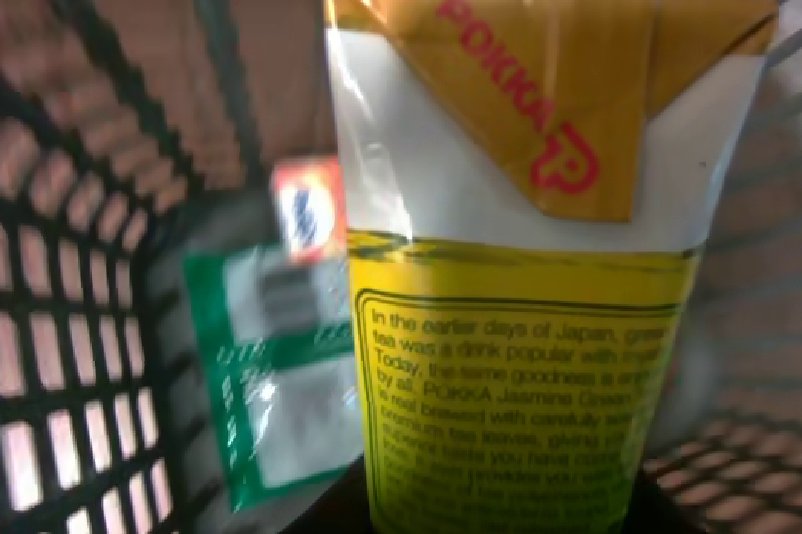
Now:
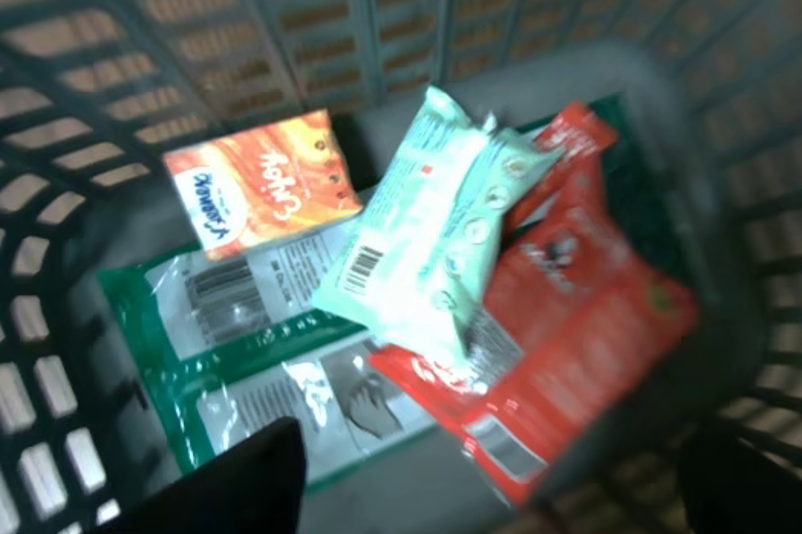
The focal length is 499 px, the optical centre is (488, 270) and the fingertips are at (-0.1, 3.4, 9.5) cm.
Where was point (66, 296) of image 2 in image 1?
[146, 271]
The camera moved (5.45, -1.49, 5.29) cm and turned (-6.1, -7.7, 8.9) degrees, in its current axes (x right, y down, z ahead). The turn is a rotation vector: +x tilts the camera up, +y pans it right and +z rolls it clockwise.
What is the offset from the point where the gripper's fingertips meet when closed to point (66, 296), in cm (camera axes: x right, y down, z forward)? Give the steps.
Same point in image 1: (146, 271)
Lens distortion: small
With the camera's turn undone = (146, 271) rotated by (6.1, 7.7, -8.9) degrees = (236, 264)
Disparity in x = 236 − 66 = 170 px
Pixels from centre = 236 − 488 = -252 px
Depth = (focal length × move right − pixels from centre × move ahead) ÷ disparity = (499 × 5.45 − (-252) × 5.29) ÷ 170 = (2719.55 − (-1333.08)) ÷ 170 = 4052.63 ÷ 170 = 23.8 cm
Right of the camera ≈ -20.4 cm
Down from the camera ≈ 1.3 cm
From the fingertips = (right, down, depth) − fingertips = (-20.4, 1.3, 23.8) − (-0.1, 3.4, 9.5) = (-20.3, -2.1, 14.3) cm
Would closing now pinch that exact spot? no
